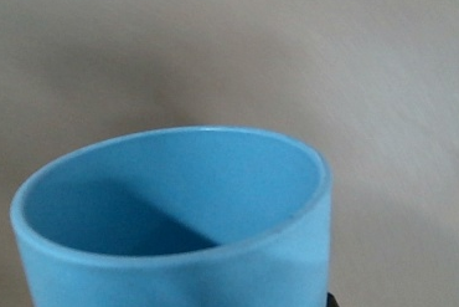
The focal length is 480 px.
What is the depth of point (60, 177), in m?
0.139
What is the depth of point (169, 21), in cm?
23.8
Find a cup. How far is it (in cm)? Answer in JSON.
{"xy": [128, 300], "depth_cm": 9.1}
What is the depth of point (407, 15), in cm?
22.9
